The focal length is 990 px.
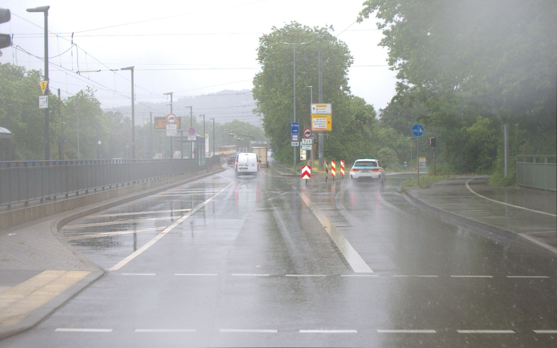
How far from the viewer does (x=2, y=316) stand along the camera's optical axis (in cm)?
910

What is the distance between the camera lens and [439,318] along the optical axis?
31.1 feet

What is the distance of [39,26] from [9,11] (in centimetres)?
34

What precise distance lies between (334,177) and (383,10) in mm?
22787

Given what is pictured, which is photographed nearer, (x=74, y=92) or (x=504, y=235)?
(x=74, y=92)

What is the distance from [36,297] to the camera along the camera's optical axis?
10399 millimetres

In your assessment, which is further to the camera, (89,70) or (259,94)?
(259,94)

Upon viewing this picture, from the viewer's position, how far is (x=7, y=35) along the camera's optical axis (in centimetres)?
1049

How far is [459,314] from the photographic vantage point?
9650 mm

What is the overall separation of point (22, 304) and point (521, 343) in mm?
4861

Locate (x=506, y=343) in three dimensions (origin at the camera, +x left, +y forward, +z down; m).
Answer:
(-1.90, 8.20, 1.41)

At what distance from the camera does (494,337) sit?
27.6 feet

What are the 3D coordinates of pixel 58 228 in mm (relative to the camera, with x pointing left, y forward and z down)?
(4155, 18898, 1093)

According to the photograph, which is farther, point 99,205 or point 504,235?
point 99,205

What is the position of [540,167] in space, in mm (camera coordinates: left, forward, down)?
(-10060, 37933, -98)

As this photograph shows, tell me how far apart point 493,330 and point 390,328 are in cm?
93

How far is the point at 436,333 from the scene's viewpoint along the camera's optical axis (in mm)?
8623

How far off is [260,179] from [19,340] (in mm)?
62326

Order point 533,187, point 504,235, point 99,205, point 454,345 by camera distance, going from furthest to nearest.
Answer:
1. point 533,187
2. point 99,205
3. point 504,235
4. point 454,345

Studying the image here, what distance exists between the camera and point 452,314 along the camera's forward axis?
9.63 m

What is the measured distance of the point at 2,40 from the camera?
1052cm

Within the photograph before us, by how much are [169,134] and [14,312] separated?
46.7 meters

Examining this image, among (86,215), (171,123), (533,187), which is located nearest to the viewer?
(86,215)
